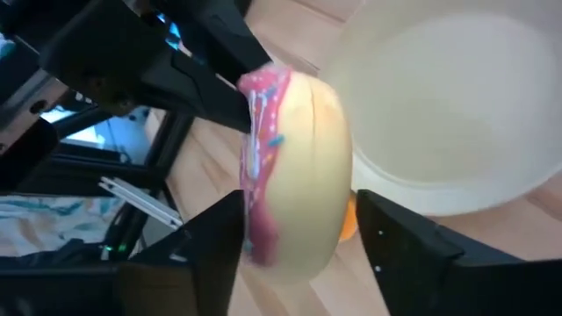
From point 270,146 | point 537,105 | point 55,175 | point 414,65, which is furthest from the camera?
point 55,175

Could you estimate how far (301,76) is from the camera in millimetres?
93

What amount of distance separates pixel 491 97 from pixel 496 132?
0.03 m

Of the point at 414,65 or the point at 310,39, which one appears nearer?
the point at 414,65

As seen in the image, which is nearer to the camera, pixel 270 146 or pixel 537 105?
pixel 270 146

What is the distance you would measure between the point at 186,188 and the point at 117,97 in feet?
1.30

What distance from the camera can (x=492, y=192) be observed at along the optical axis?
0.18 meters

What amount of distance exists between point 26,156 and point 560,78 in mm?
291

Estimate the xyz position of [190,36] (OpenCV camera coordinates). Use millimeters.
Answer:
(-37, -49, 118)

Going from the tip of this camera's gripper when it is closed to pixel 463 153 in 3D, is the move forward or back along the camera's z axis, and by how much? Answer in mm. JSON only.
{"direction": "forward", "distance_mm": 94}

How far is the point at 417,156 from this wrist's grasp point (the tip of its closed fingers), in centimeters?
15.3

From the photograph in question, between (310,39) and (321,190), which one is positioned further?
(310,39)

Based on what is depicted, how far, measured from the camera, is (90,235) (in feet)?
1.91

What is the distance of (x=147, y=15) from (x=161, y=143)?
44.8cm

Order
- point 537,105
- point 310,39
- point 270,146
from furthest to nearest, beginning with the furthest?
1. point 310,39
2. point 537,105
3. point 270,146

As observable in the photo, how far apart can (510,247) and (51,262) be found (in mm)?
649

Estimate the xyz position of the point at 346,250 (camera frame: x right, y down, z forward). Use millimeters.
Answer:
(61, 87, 261)

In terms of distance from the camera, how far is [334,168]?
8.6 centimetres

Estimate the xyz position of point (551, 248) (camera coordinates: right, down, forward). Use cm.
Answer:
(16.2, 5.6, 16.9)

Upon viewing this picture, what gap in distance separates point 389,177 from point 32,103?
22.7cm

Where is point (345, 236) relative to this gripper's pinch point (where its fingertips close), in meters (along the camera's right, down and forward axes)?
(0.047, 0.051, 0.137)

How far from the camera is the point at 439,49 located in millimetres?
225

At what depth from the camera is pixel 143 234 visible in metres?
0.57

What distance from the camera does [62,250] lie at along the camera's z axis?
0.54 metres

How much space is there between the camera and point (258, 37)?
15.81 inches

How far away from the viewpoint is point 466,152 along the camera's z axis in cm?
20.2

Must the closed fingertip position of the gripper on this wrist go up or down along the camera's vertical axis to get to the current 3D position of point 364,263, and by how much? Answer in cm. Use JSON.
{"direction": "down", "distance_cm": 7.5}
